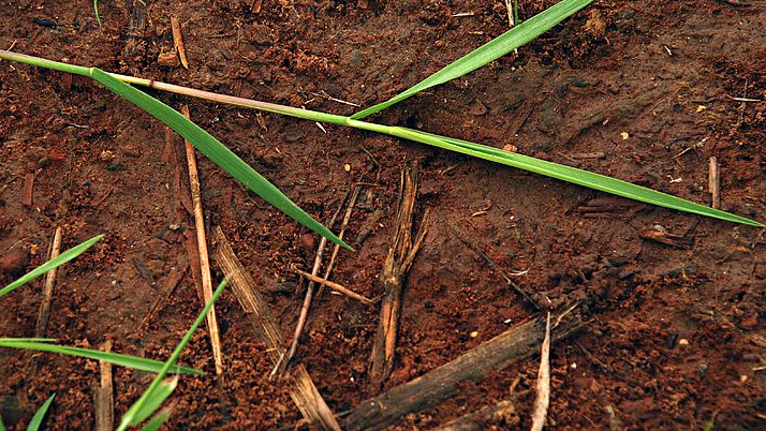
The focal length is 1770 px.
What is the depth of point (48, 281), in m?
0.57
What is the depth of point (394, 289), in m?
0.57
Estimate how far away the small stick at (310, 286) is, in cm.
57.0
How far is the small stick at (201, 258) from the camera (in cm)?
57.3
